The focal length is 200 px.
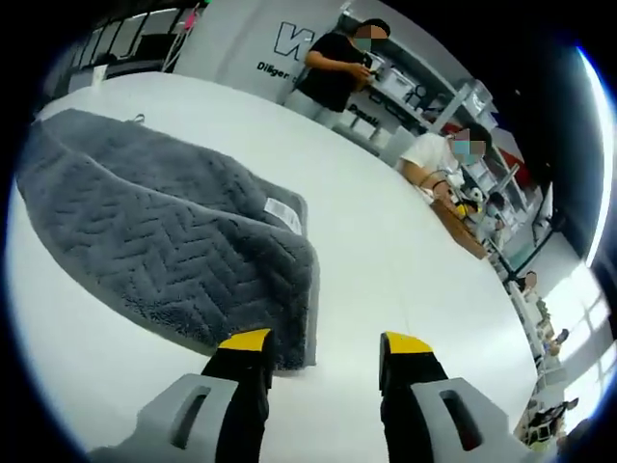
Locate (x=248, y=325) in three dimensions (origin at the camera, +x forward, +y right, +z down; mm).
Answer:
(122, -47, 57)

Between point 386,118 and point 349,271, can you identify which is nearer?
point 349,271

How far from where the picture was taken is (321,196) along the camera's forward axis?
0.311m

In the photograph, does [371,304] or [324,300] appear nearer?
[324,300]

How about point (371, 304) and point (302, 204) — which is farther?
point (302, 204)

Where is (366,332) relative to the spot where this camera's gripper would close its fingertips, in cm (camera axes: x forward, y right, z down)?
(4.2, 3.3, 2.9)

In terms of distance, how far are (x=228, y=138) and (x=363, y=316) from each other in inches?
13.49

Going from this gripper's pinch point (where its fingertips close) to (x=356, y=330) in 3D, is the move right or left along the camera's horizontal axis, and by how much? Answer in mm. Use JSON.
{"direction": "right", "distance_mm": 22}

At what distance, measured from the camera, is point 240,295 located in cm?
13.2

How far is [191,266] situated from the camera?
126 millimetres

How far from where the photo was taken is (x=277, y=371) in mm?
111

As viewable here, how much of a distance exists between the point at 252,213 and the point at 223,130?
25.2 centimetres

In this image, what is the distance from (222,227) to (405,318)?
0.213 metres

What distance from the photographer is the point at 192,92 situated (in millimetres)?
428

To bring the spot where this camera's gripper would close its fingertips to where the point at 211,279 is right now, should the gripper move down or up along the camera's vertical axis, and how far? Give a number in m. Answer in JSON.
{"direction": "up", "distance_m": 0.028}

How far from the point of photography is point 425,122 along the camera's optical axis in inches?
68.16

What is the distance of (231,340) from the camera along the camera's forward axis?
0.087m

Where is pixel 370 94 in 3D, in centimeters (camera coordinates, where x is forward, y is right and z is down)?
(199.6, 64.2, -180.6)

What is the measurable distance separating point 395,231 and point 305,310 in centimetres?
28.9

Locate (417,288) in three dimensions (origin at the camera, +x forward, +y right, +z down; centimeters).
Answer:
(26.8, 14.5, 7.1)

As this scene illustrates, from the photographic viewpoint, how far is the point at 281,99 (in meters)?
2.056

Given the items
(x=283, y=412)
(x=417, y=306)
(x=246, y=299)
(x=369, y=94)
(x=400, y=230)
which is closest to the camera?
(x=283, y=412)

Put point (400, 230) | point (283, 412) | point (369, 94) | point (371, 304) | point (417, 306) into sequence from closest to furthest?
point (283, 412) < point (371, 304) < point (417, 306) < point (400, 230) < point (369, 94)

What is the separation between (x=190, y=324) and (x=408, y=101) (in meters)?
2.853

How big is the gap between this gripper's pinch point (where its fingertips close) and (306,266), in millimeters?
47

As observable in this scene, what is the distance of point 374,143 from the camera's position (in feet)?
6.772

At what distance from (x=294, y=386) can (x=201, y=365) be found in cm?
6.1
